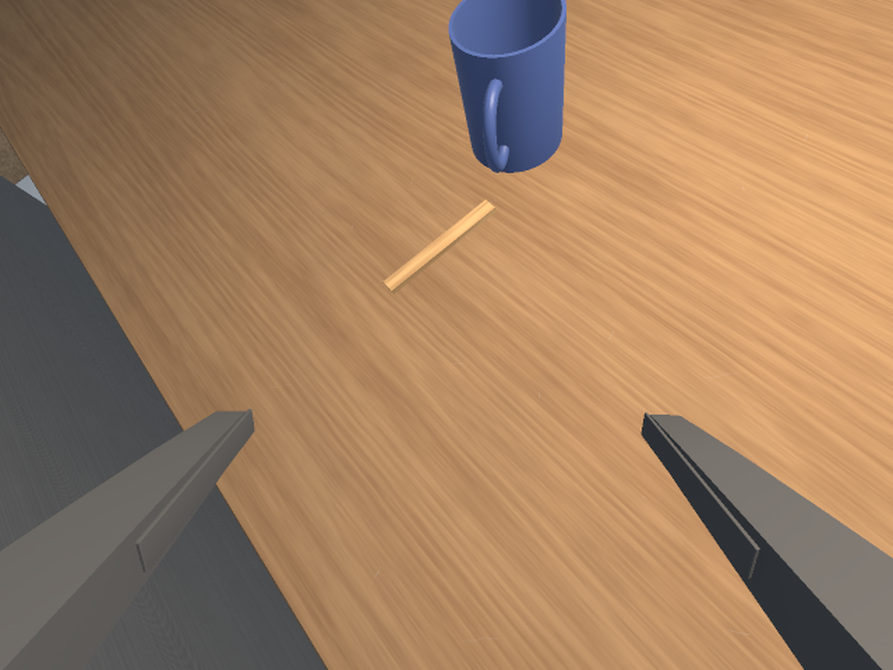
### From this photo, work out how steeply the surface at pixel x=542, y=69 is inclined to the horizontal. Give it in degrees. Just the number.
90

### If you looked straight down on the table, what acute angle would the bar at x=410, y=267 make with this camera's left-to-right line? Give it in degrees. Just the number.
39

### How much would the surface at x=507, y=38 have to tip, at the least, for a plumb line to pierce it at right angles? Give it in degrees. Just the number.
90

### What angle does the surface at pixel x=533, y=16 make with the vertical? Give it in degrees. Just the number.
0

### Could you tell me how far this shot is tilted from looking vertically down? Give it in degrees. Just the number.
26

